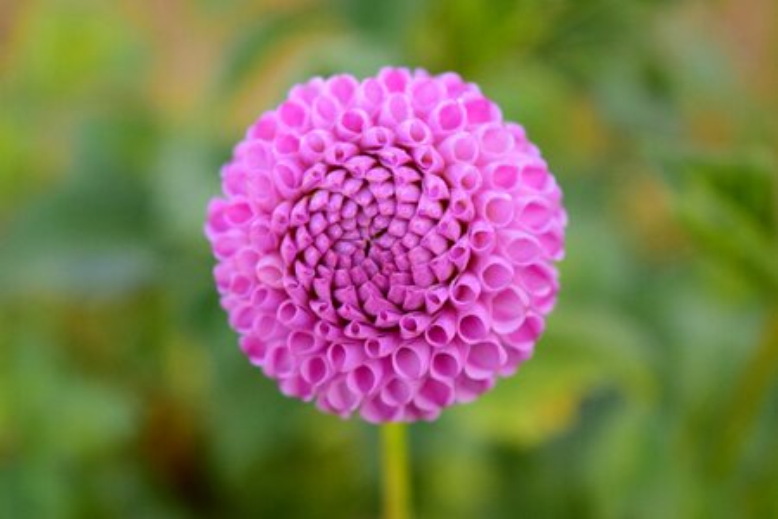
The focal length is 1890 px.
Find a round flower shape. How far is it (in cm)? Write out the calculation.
Position in the image: (386, 244)
Endpoints: (223, 182), (552, 307)
Apparent size = sqrt((552 - 223)**2 + (307 - 182)**2) = 352 px
Actual size ~ 5.2 cm
Distance = focal length * actual size / apparent size = 1890 * 5.2 / 352 = 27.9 cm
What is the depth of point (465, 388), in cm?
28.5
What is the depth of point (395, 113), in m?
0.283
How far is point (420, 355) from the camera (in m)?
0.277
